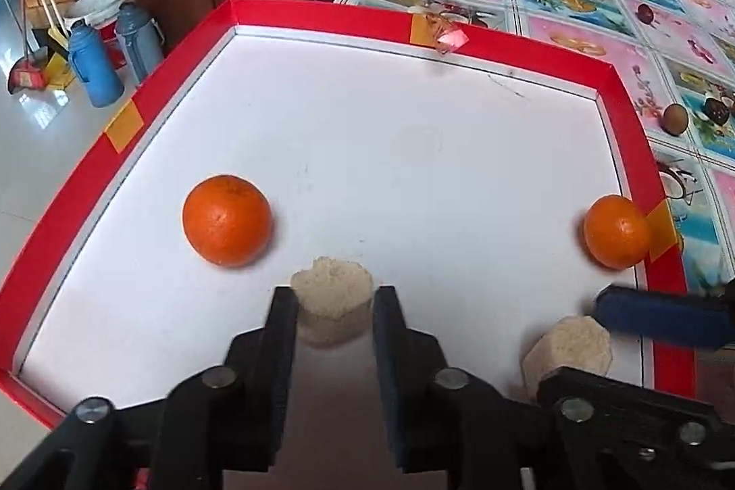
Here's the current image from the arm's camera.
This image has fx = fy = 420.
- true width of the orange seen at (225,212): 1.3 inches
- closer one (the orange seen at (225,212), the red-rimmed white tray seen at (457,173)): the orange
